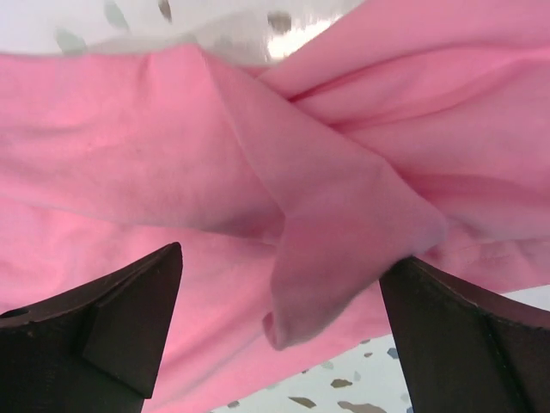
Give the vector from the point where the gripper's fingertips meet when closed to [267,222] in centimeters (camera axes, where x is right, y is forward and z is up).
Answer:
(-0.6, 1.8, 1.3)

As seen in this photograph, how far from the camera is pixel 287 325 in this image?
15.0 cm

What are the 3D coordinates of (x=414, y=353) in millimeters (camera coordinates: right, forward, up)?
(43, 108, -45)

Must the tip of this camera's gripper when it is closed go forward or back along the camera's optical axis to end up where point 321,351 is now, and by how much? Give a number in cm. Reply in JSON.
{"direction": "forward", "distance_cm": 4.9}

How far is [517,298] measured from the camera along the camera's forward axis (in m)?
0.17

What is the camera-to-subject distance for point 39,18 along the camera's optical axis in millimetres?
156

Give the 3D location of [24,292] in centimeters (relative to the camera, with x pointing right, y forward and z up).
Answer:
(-16.8, 21.8, -5.3)

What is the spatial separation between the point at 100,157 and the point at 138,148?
22 millimetres

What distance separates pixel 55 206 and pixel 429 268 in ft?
0.63

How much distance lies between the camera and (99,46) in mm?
157

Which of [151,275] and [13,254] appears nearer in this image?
[151,275]

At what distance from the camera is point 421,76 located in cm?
13.6

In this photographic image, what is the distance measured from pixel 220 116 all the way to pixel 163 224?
0.215 feet

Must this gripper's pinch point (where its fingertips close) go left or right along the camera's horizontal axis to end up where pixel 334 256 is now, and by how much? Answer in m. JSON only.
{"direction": "right", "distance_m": 0.024}

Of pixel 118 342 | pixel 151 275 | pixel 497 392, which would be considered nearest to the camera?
pixel 497 392

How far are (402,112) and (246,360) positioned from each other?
6.59 inches

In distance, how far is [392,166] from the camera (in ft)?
0.48

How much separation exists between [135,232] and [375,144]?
0.14 meters

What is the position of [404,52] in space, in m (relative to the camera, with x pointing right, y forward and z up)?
(0.048, 0.133, 0.063)

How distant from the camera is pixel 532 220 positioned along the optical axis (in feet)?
0.46

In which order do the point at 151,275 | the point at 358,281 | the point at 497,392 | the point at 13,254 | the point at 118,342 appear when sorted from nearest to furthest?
the point at 497,392
the point at 118,342
the point at 151,275
the point at 358,281
the point at 13,254

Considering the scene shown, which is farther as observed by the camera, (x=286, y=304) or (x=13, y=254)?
(x=13, y=254)

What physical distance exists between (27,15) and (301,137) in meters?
0.14

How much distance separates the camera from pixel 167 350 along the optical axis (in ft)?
0.69

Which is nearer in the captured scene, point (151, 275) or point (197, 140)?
point (151, 275)

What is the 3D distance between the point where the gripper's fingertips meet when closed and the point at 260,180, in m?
0.03

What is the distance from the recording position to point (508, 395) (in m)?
0.07
